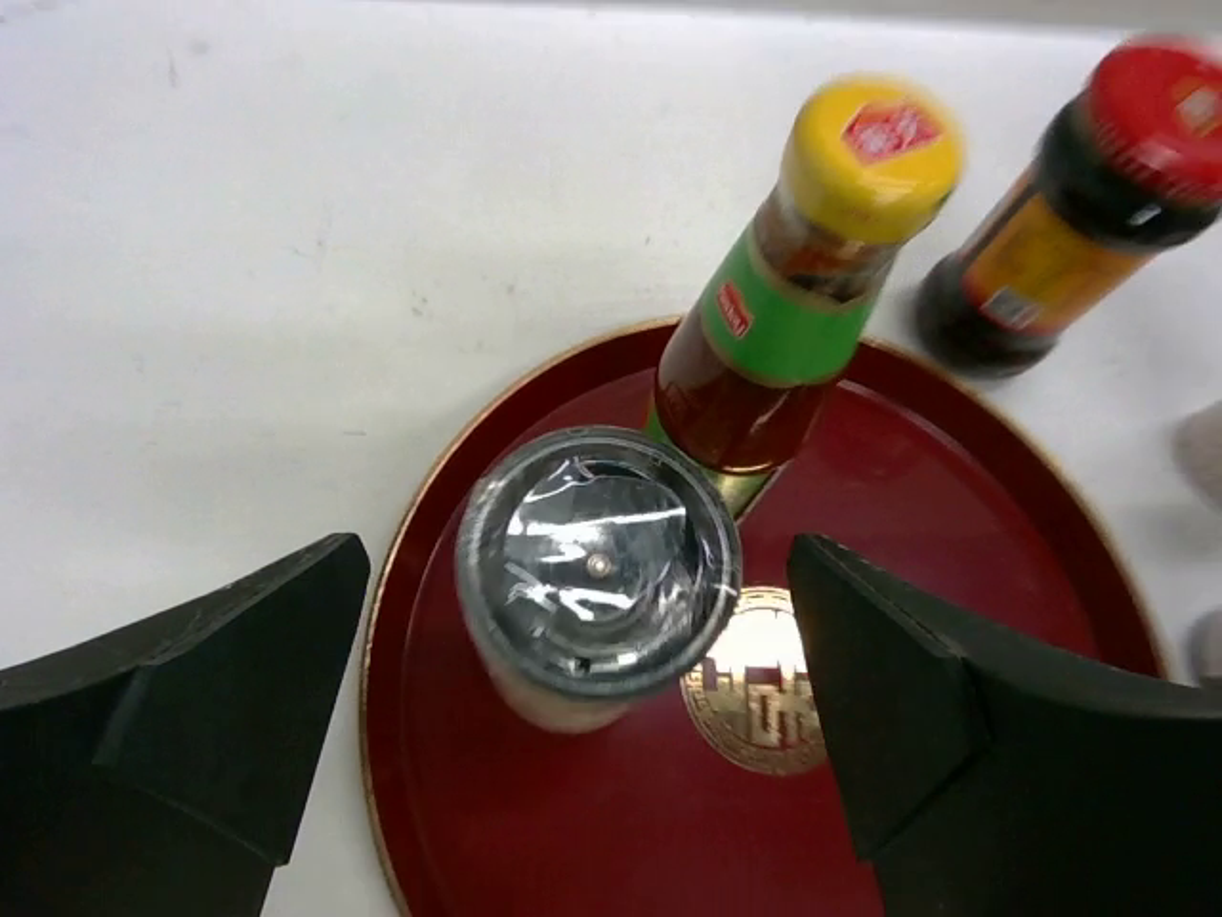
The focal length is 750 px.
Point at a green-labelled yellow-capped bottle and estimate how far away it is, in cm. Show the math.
Location: (802, 287)
Opposite edges: (733, 245), (866, 325)
Size in pixels = √((866 − 733)² + (325 − 245)²) = 155 px
Real size ≈ 3.6 cm
Distance from the camera = focal length × real size ÷ size in pixels = 750 × 3.6 ÷ 155 = 17.4 cm
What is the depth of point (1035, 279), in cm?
29.3
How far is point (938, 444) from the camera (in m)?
0.335
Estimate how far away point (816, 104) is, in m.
0.144
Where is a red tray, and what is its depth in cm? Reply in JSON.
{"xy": [955, 478], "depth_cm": 33.0}
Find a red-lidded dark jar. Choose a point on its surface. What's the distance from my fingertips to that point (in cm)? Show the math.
Where the fingertips would meet: at (572, 552), depth ≈ 14.9 cm
Red-lidded dark jar: at (1070, 213), depth ≈ 26.6 cm
Forward = object depth − fingertip depth = 26.6 − 14.9 = 11.7 cm
Right of the fingertips ≈ 17.6 cm
Down from the fingertips ≈ -10.9 cm
Total distance = √(forward² + right² + down²) = √(11.7² + 17.6² + (-10.9)²) = 23.8 cm
